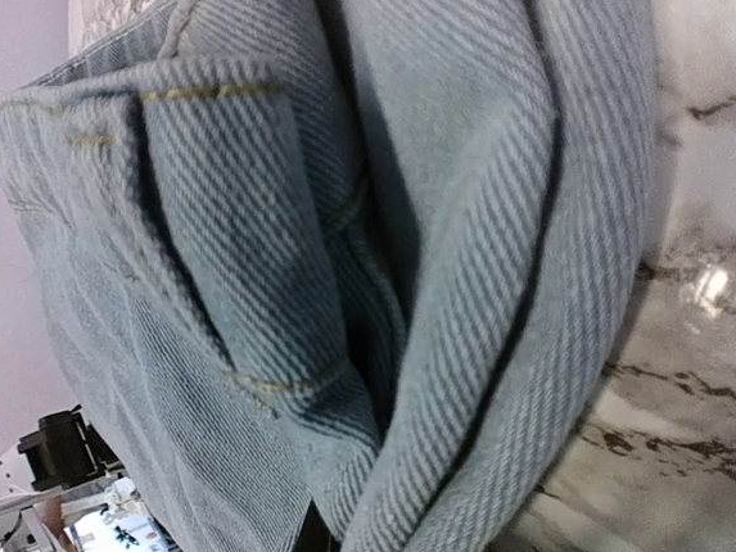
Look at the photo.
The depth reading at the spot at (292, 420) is 7.1 cm.
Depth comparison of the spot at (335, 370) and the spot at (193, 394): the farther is the spot at (193, 394).
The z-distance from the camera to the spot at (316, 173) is 6.5 cm.
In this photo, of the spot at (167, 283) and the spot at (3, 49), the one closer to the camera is the spot at (167, 283).
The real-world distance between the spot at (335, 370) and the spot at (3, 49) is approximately 60.0 cm.
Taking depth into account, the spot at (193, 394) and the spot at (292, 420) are 4.4 cm apart.
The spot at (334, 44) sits 6.5 cm from the camera.
